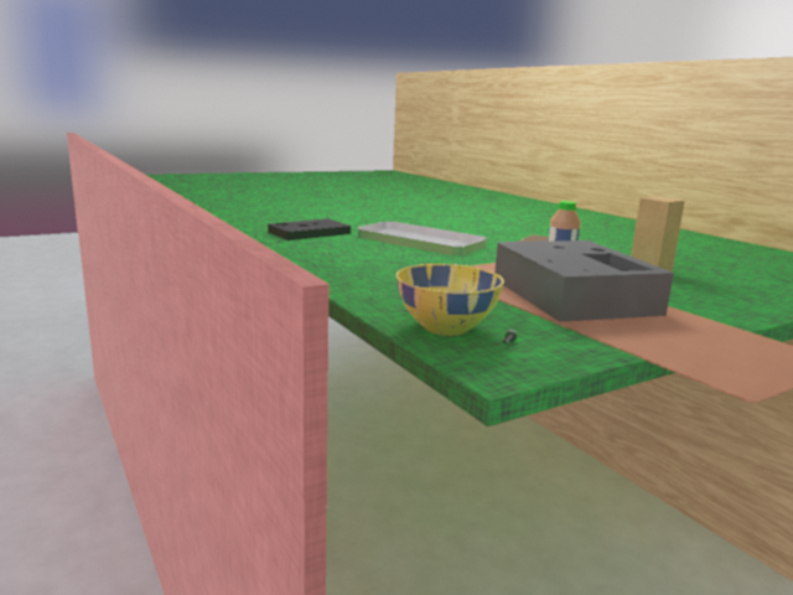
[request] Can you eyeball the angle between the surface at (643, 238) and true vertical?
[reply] approximately 0 degrees
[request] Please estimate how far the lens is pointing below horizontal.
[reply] approximately 17 degrees
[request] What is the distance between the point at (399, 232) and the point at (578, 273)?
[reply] approximately 59.1 cm
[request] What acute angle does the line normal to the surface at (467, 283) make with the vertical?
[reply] approximately 70 degrees
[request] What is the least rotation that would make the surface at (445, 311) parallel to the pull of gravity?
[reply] approximately 24 degrees
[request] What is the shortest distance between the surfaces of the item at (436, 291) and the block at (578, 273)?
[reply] approximately 9.0 cm
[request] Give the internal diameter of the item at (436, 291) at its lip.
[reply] approximately 12.7 cm
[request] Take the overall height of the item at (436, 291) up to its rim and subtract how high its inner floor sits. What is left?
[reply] approximately 6.2 cm
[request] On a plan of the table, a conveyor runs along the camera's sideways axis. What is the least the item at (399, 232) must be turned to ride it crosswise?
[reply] approximately 55 degrees
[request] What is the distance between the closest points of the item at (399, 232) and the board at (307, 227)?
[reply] approximately 2.0 cm
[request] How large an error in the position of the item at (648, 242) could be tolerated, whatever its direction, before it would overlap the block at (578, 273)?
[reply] approximately 11.2 cm
